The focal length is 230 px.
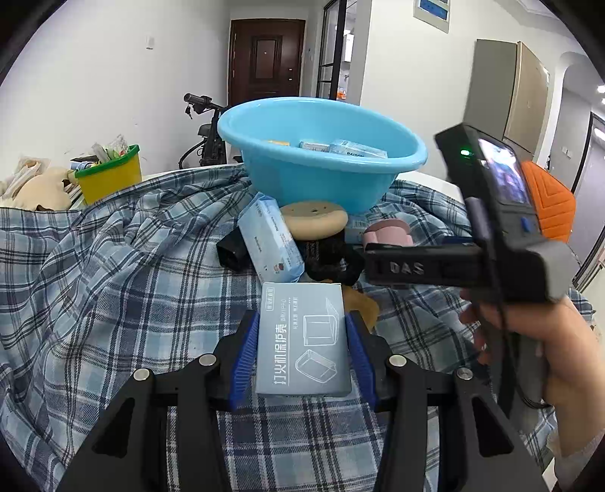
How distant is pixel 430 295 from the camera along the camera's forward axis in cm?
21.7

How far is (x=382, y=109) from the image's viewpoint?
1308 mm

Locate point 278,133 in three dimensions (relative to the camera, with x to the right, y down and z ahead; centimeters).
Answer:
(-4.3, -22.7, 39.1)

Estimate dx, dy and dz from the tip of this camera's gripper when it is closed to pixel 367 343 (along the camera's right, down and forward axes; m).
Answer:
(0.027, 0.002, -0.042)

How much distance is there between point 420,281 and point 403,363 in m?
0.07

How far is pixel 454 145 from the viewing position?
0.09 m

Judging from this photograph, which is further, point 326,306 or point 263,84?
point 263,84

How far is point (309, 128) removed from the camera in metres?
0.41

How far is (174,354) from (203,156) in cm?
102.6

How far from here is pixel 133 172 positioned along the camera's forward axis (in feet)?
1.06

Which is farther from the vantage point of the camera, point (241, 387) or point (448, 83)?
point (448, 83)

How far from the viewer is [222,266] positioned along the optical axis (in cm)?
23.3

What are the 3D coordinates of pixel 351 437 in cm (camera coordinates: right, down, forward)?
(3.4, 12.4, 12.0)

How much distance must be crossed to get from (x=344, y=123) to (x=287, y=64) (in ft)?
12.04

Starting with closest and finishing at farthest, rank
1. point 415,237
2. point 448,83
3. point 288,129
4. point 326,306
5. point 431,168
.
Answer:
point 326,306, point 415,237, point 288,129, point 448,83, point 431,168

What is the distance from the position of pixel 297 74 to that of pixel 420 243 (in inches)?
154.74

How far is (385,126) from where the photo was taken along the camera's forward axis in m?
0.34

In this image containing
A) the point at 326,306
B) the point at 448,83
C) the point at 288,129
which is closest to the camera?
the point at 326,306

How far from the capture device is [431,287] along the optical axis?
0.23 metres

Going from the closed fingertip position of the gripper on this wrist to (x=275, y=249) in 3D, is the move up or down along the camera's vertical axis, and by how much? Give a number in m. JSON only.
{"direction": "up", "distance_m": 0.039}

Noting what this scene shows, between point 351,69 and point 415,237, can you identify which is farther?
point 351,69

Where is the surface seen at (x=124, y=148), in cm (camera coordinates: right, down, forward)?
(-33.4, -20.1, 30.8)

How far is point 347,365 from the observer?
0.335 ft

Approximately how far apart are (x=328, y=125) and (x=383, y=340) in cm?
43.0

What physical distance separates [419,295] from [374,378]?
17.7 centimetres

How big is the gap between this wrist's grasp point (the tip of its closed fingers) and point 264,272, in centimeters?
8.3

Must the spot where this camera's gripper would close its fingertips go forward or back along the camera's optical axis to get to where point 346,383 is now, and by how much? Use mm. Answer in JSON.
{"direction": "back", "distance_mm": 34}
